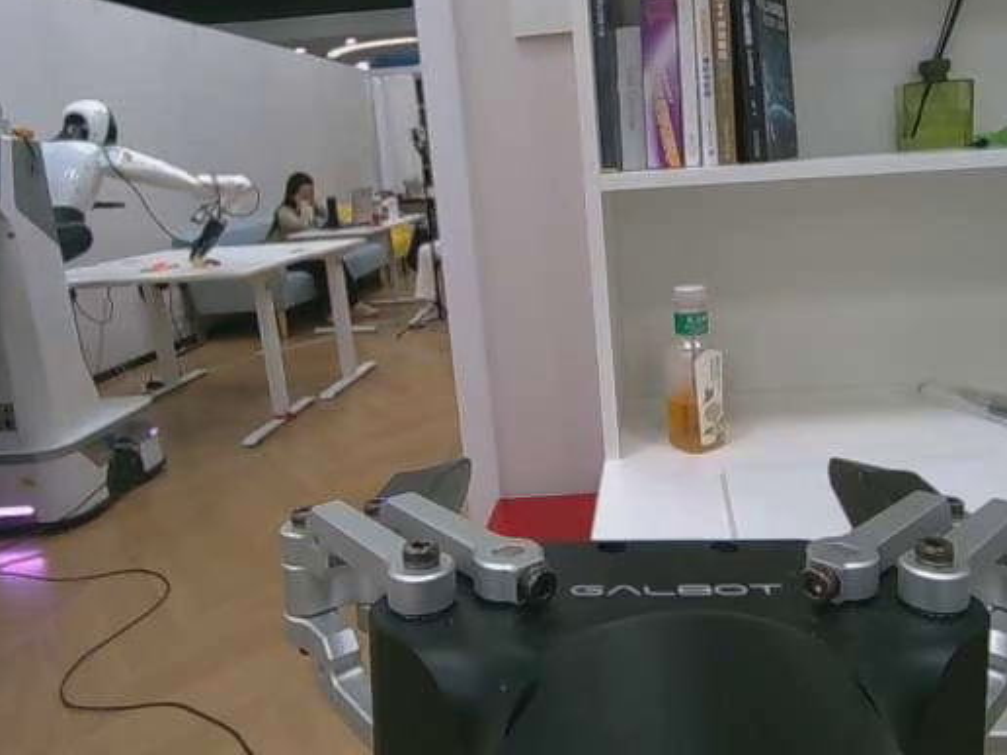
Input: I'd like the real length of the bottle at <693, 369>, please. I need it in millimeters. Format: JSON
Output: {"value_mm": 202}
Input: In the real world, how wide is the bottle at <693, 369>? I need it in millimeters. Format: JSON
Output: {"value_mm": 63}
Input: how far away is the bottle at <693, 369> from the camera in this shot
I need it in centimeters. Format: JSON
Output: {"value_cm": 91.6}
